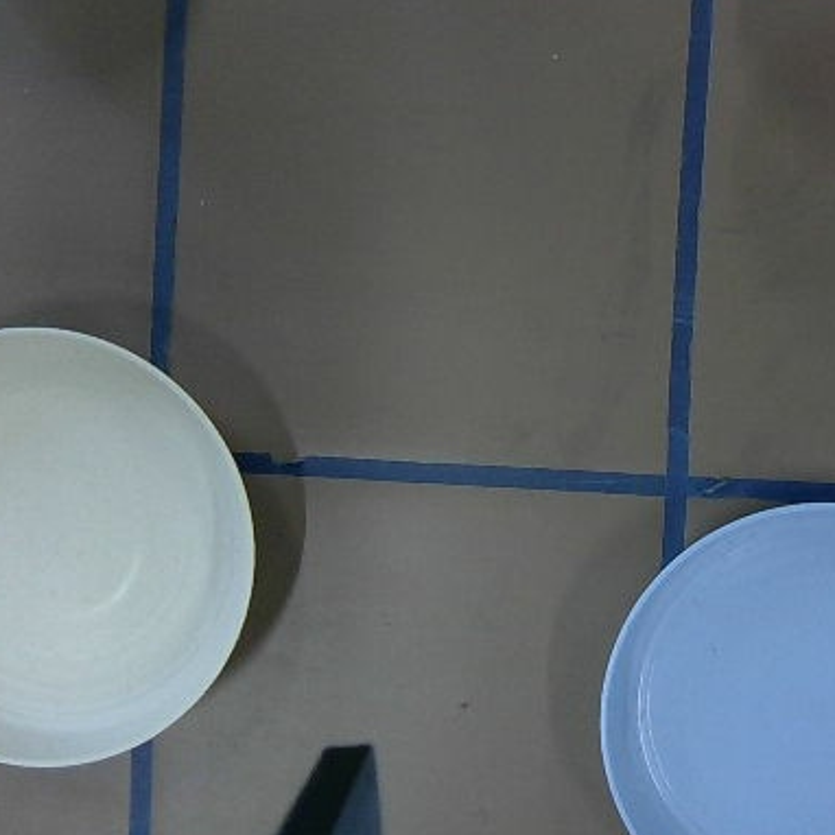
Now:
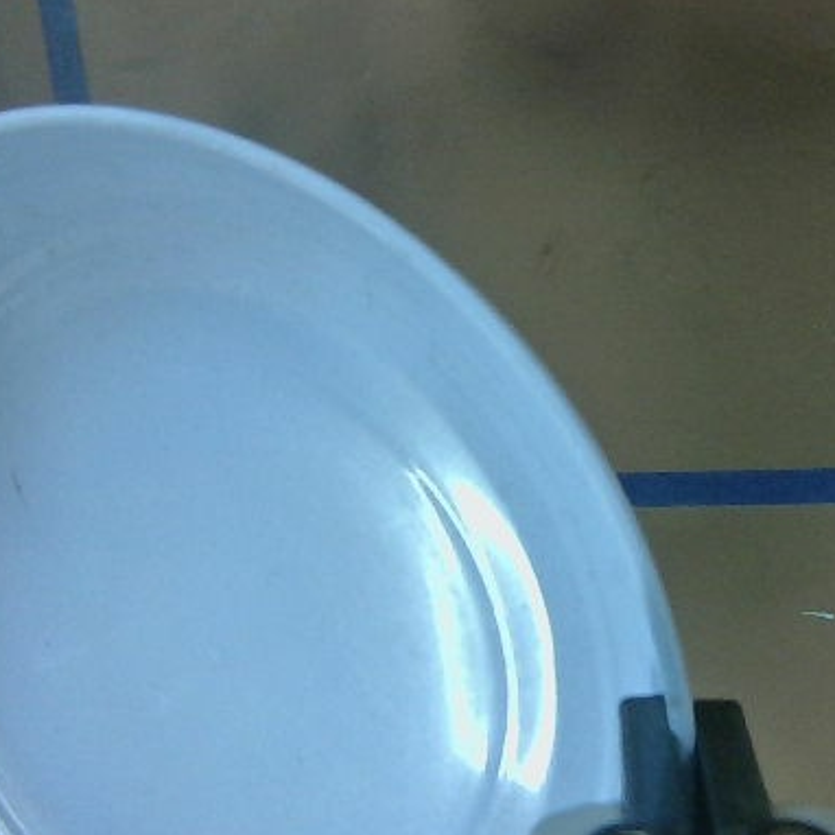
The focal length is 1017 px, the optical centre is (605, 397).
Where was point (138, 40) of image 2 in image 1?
[734, 216]
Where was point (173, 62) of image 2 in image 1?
[752, 231]
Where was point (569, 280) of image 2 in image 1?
out of view
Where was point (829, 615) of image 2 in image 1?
out of view
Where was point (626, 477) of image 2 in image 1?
out of view
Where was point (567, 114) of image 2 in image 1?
out of view
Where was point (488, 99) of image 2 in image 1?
out of view
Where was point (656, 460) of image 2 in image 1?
out of view
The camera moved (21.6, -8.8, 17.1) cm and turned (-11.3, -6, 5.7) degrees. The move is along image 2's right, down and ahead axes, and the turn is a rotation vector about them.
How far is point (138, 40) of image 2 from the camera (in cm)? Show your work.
In image 1: (734, 216)
Lens distortion: small
Without the rotation = (734, 216) rotated by (11.3, 6, -5.7) degrees = (825, -26)
Disparity in x = 825 − 138 = 687 px
Pixels from centre = 825 − 605 = 220 px
Depth = (focal length × move right − pixels from centre × move ahead) / disparity = (1017 × 21.6 − 220 × 17.1) / 687 = (21967.2 − 3762) / 687 = 18205.2 / 687 = 26.5 cm
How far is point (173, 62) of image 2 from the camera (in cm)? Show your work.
In image 1: (752, 231)
Lens distortion: small
Without the rotation = (752, 231) rotated by (11.3, 6, -5.7) degrees = (845, -11)
Disparity in x = 845 − 173 = 672 px
Pixels from centre = 845 − 605 = 240 px
Depth = (focal length × move right − pixels from centre × move ahead) / disparity = (1017 × 21.6 − 240 × 17.1) / 672 = (21967.2 − 4104) / 672 = 17863.2 / 672 = 26.6 cm
